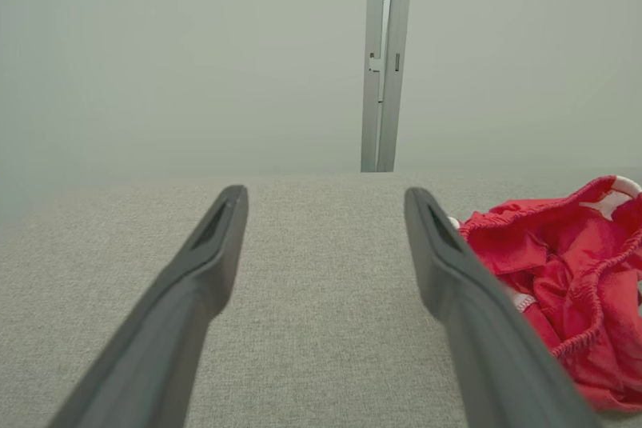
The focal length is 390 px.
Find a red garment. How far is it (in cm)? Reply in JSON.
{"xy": [564, 248], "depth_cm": 29.9}
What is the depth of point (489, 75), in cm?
81.2
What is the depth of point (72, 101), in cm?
81.1
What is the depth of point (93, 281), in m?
0.344
